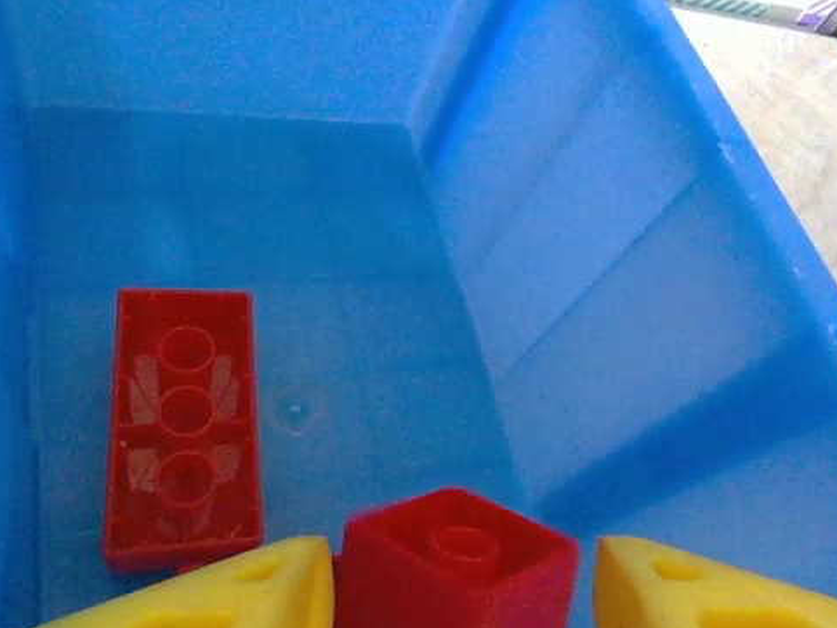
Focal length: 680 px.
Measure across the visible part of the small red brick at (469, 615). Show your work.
Physical size ~ 3.0 cm
Edges: (335, 605), (567, 623)
Size in pixels = sqrt((567 - 335)**2 + (623 - 605)**2) = 233 px
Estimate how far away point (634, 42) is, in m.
0.152
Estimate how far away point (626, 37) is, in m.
0.155
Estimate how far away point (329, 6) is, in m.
0.209
